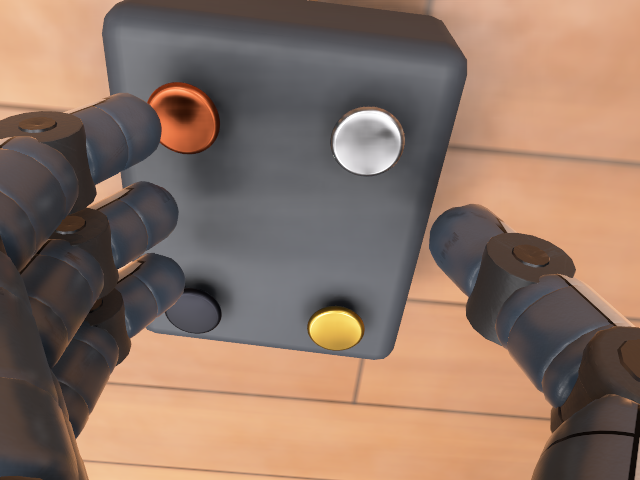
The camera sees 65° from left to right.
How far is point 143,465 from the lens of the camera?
0.332 metres

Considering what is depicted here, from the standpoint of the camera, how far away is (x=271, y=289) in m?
0.176

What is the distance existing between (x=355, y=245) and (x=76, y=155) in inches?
3.53

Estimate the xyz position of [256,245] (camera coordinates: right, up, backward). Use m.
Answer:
(-0.021, -0.002, -0.166)

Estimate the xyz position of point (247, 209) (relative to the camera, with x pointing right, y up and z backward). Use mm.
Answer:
(-23, 10, -159)

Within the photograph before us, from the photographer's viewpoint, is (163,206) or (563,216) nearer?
(163,206)

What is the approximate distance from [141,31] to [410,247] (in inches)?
3.92

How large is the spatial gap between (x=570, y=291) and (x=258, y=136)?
0.294 feet

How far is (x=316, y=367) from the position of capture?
0.274 meters

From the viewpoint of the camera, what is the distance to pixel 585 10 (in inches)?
6.72

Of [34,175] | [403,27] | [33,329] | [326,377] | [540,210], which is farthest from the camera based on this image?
[326,377]

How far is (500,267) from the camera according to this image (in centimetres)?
10.9

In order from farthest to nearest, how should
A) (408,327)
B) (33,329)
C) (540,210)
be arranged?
1. (408,327)
2. (540,210)
3. (33,329)

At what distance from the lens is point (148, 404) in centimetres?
29.6

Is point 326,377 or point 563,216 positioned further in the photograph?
point 326,377

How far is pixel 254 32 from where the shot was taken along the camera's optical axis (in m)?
0.131

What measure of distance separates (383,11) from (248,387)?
0.208 meters

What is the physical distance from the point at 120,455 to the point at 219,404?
8.9 cm

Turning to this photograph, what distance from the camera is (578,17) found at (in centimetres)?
17.2

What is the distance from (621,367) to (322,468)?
0.908 ft

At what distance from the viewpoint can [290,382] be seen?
0.923 feet

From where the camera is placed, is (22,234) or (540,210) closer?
(22,234)

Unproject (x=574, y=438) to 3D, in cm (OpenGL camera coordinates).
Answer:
(3.9, -3.0, -7.7)
